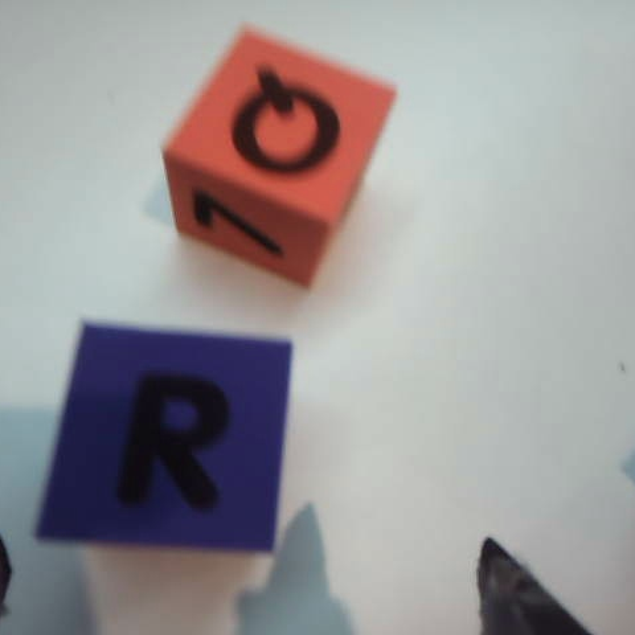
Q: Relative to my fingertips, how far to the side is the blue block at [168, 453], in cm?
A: It's 2.0 cm to the left.
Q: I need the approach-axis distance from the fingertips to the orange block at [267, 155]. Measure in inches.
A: 4.0 in from the fingertips.
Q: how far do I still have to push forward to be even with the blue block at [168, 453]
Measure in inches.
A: It's 1.5 in.
